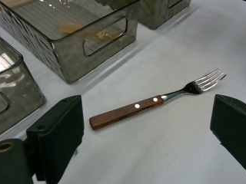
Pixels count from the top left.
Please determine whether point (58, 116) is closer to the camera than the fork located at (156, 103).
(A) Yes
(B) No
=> (A) Yes
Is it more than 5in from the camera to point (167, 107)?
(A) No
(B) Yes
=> (B) Yes
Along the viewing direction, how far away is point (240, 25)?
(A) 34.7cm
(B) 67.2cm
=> (A) 34.7cm
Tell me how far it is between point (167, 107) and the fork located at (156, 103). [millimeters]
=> 19mm
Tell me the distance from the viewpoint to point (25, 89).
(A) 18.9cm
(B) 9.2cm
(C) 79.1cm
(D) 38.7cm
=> (A) 18.9cm
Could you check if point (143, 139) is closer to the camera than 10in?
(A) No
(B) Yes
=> (B) Yes
